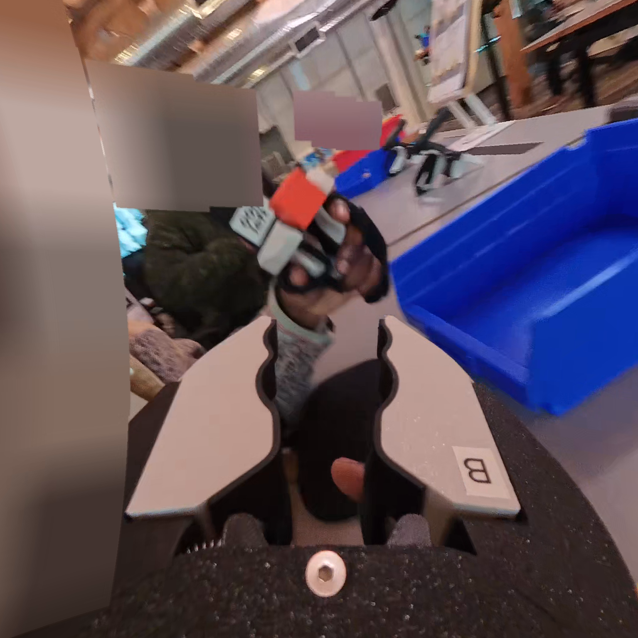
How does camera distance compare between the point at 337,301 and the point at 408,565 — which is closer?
the point at 408,565

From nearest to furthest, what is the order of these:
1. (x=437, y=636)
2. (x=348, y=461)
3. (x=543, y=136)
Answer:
(x=437, y=636) → (x=348, y=461) → (x=543, y=136)

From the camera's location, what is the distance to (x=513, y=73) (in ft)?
14.151

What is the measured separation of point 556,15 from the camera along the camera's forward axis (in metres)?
3.569

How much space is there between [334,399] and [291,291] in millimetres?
180

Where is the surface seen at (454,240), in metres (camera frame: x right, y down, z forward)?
(0.158, -0.089, 0.393)

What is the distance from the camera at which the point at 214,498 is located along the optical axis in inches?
2.45

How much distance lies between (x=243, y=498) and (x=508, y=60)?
5.767 metres

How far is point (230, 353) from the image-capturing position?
0.341 feet

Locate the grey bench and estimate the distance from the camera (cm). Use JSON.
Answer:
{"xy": [624, 461], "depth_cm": 19.7}

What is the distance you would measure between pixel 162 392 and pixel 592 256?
44.7 cm

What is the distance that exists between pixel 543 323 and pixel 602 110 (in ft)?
2.707

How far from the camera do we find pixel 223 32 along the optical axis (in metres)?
4.943

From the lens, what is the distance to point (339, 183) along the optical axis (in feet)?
5.160

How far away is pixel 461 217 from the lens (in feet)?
1.272

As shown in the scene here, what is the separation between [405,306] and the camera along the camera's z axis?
392mm

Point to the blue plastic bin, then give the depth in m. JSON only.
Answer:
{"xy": [572, 272], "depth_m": 0.361}

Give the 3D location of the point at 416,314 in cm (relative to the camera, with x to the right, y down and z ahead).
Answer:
(10.6, -0.2, 36.3)

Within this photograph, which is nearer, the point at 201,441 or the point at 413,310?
the point at 201,441
